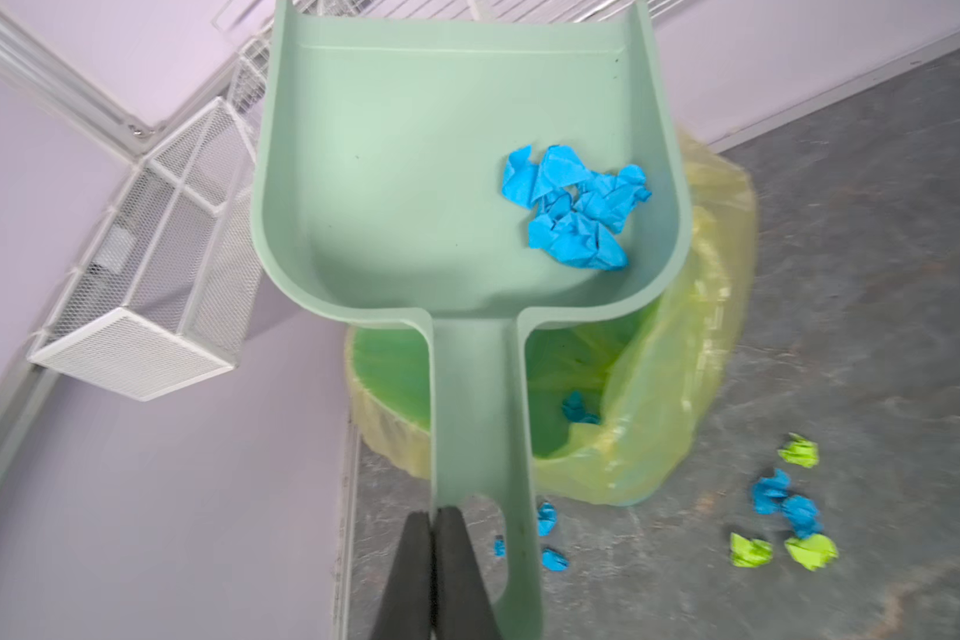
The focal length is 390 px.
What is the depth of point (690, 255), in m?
0.200
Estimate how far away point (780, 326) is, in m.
0.379
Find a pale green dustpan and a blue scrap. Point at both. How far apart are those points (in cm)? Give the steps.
Pale green dustpan: at (389, 232), depth ≈ 15.9 cm
Blue scrap: at (572, 227), depth ≈ 15.2 cm
Difference in the image plane ≈ 7.1 cm
Depth difference = 15.9 - 15.2 = 0.7 cm
Straight-line distance = √(difference in the image plane² + depth difference²) = √(7.1² + 0.7²) = 7.1 cm
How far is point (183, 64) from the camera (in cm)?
43.1
